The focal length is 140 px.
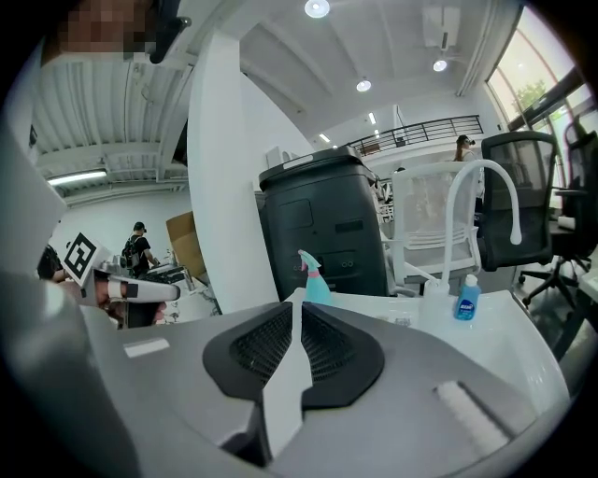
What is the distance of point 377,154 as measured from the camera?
4379 millimetres

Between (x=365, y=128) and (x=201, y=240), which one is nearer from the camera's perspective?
(x=201, y=240)

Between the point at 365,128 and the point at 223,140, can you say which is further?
the point at 365,128

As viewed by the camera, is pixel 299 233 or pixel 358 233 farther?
pixel 299 233

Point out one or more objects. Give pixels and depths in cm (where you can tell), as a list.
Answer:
- curved white faucet [449,216]
- black bin [321,224]: 59.8 cm
- spray bottle [316,277]: 37.6 cm
- small blue bottle [467,302]

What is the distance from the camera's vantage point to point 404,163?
160.61 inches

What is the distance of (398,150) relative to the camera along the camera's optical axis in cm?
395.4

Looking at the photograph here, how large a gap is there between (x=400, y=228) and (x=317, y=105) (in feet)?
19.025

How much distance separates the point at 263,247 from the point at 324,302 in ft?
1.328

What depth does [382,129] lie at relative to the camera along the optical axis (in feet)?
14.003

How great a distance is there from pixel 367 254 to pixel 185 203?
416.3 cm

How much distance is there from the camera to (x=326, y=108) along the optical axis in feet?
13.558

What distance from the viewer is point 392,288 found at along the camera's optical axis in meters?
0.616

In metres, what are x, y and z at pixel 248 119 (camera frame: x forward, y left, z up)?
(1.660, 0.768, 1.695)

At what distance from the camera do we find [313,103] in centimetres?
396.3

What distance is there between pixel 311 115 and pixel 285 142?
3.642 meters

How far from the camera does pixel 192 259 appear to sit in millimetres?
1279

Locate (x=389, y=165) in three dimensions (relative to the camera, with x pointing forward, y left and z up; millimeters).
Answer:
(4358, -3253, 2505)
